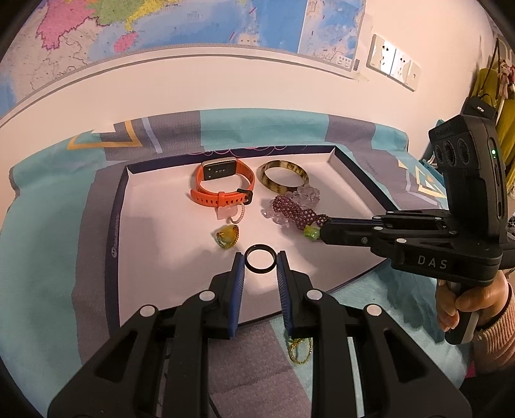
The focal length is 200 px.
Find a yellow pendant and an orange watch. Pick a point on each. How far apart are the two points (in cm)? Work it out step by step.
Yellow pendant: pixel (228, 235), depth ~ 16.9 cm
Orange watch: pixel (222, 167), depth ~ 22.4 cm
Gap in the image plane ~ 7.3 cm
Depth gap = 22.4 - 16.9 = 5.5 cm
Total distance = sqrt(gap in the image plane**2 + depth gap**2) = sqrt(7.3**2 + 5.5**2) = 9.1 cm
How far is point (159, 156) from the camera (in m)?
0.282
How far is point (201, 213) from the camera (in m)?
0.193
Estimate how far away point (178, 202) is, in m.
0.199
